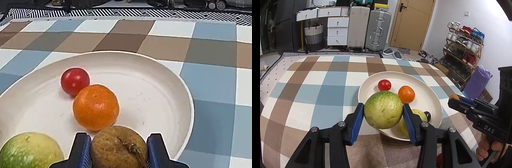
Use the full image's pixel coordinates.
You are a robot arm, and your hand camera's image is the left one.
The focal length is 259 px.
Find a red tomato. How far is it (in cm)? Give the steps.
Position in the image: (75, 80)
Edge pixels: (62, 89), (86, 71)
Size in pixels = sqrt((86 - 62)^2 + (89 - 71)^2) = 30 px
Real size ≈ 3.1 cm
Distance from the camera = focal length * real size / size in pixels = 259 * 3.1 / 30 = 26.8 cm
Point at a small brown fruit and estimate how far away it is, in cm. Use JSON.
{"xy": [118, 152], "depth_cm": 10.9}
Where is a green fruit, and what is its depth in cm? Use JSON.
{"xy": [29, 161], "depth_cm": 15.9}
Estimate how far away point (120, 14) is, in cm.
163.9
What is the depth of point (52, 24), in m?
0.476
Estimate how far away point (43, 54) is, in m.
0.381
